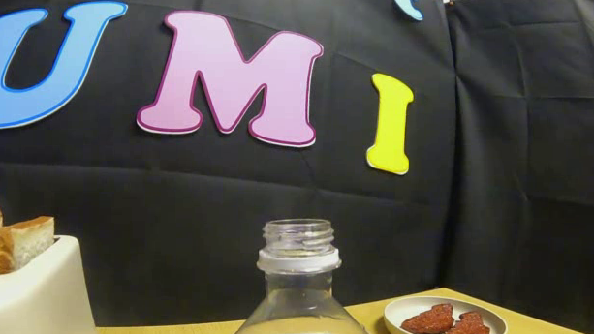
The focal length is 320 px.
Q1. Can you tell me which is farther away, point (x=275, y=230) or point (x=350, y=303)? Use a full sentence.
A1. Looking at point (x=275, y=230) and point (x=350, y=303), the one further back is point (x=350, y=303).

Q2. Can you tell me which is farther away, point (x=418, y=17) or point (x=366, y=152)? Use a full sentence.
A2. Looking at point (x=418, y=17) and point (x=366, y=152), the one further back is point (x=418, y=17).

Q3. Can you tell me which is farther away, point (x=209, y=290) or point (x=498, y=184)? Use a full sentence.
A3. Looking at point (x=209, y=290) and point (x=498, y=184), the one further back is point (x=498, y=184).

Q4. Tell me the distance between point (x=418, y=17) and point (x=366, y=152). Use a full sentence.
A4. A straight line from point (x=418, y=17) to point (x=366, y=152) would be 696 mm long.

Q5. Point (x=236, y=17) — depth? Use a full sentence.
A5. The distance from the camera to point (x=236, y=17) comes out to 563 mm.

